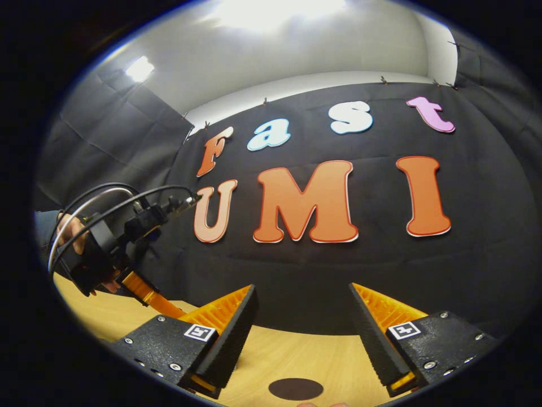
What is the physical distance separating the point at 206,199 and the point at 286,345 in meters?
0.803

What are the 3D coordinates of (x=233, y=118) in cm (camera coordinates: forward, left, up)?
(110.8, 28.2, 66.1)

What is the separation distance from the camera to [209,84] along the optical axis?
1489 millimetres

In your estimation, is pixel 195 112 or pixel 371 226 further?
pixel 195 112

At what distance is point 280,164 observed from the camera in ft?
2.377

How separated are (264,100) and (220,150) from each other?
20.05 inches

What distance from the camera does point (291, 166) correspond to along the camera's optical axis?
69.0 cm

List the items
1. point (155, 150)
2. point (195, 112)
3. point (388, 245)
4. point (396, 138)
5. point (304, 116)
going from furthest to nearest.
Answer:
1. point (195, 112)
2. point (155, 150)
3. point (304, 116)
4. point (396, 138)
5. point (388, 245)

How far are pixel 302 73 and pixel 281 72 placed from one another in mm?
200

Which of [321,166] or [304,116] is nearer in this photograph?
[321,166]

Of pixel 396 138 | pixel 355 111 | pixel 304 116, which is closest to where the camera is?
pixel 396 138

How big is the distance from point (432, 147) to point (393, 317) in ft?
2.215

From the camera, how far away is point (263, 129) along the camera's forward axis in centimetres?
88.3

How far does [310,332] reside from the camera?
438 millimetres

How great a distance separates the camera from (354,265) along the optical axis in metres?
0.459

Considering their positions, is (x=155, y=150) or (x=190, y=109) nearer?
(x=155, y=150)

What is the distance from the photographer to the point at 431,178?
40.0 centimetres

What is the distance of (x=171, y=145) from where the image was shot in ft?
3.757

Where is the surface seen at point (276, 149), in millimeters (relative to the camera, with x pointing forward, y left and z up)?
(771, -20, 271)

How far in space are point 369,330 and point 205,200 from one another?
0.933 metres

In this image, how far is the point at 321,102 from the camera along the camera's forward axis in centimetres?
75.7

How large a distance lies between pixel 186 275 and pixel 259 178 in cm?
67.0

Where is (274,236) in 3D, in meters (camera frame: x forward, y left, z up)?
(0.630, -0.009, -0.132)
